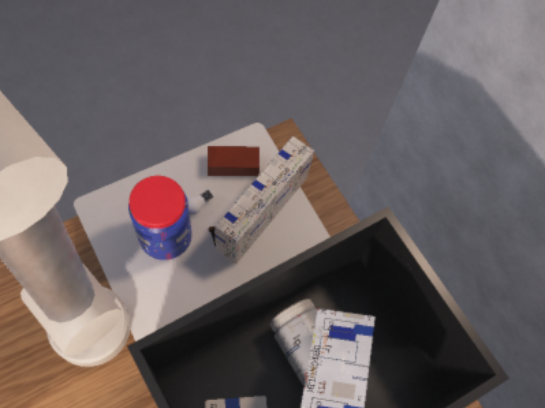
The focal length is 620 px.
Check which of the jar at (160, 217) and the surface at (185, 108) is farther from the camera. The surface at (185, 108).
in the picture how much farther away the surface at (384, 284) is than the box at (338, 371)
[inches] 7.7in.
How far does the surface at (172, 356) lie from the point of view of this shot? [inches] 33.5in.
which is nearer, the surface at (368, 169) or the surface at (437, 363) The surface at (437, 363).
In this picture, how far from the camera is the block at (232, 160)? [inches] 39.2in.
